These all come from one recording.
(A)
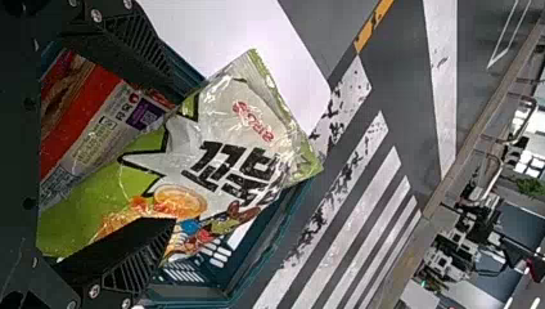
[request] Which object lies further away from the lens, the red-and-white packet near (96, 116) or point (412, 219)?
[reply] Point (412, 219).
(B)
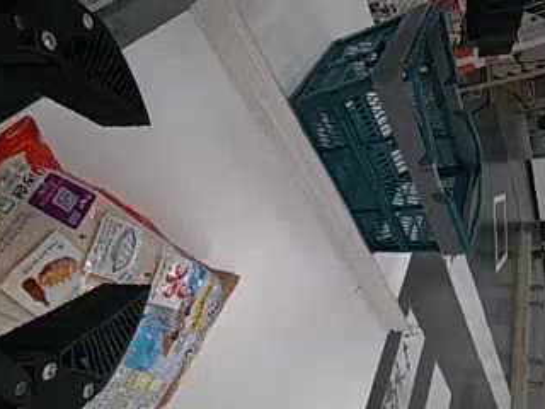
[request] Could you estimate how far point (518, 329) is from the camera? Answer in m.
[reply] 5.88 m.
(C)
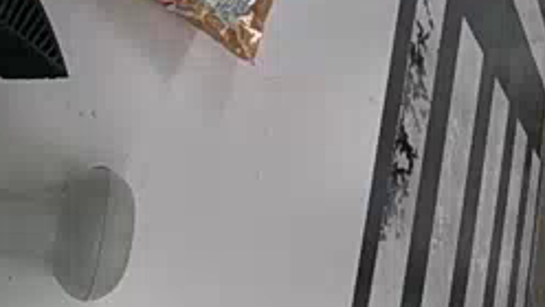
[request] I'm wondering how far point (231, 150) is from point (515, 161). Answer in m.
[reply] 4.96 m.
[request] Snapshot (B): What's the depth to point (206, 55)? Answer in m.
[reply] 0.38 m.
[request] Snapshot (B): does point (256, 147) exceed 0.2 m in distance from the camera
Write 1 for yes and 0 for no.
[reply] 1
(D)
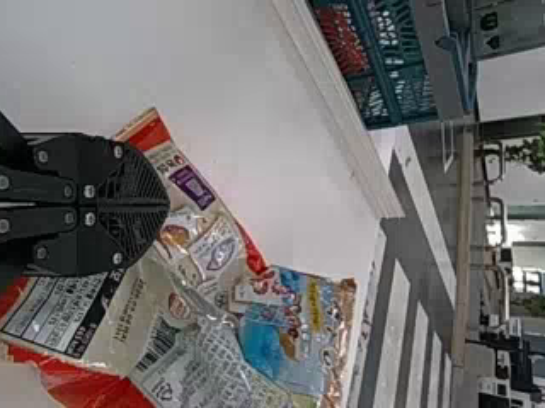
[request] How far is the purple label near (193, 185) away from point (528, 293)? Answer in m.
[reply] 13.99 m.
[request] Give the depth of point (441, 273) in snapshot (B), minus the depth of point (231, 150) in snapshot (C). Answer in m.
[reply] 2.94 m.
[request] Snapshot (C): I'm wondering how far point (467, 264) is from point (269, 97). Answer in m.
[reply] 3.60 m.
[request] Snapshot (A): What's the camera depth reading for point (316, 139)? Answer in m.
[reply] 1.98 m.
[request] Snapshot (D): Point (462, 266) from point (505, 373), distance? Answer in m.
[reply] 3.08 m.
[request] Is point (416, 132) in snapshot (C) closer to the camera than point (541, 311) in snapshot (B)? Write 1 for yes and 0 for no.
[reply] 1
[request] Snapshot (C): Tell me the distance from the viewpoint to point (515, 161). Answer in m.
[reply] 4.75 m.
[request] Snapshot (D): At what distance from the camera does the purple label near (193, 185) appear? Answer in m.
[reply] 0.28 m.
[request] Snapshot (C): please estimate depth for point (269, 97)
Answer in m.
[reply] 0.42 m.
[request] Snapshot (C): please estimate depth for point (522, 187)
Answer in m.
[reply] 5.05 m.
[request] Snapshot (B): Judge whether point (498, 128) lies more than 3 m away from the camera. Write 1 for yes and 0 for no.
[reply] 1
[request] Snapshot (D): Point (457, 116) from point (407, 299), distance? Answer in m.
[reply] 3.44 m.
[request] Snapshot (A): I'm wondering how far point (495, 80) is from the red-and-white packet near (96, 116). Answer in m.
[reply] 6.81 m.
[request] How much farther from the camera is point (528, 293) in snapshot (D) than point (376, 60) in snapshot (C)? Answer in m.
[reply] 10.77 m.
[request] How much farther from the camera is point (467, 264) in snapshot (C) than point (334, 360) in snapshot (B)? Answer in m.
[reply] 3.08 m.
